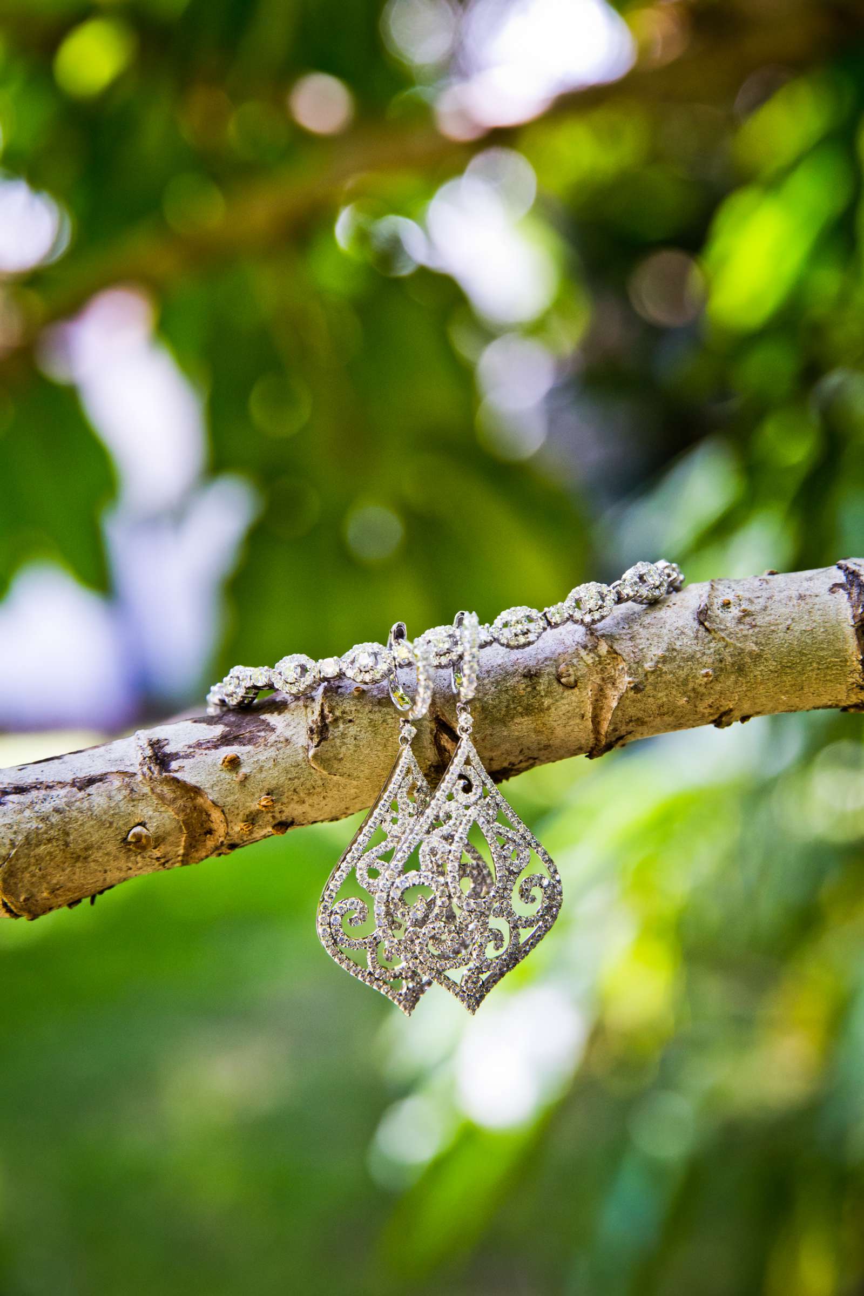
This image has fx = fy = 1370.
For this image, determine the depth of the pair of diamond earrings.
(1) 27.0 cm
(2) 18.5 cm
(3) 12.7 cm
2

Identify the larger of the earring hook located at (421, 668) and the pair of diamond earrings.
(1) the pair of diamond earrings
(2) the earring hook
1

How wide is the pair of diamond earrings where the fingers would close on it?
(1) 2.9 cm
(2) 4.8 cm
1

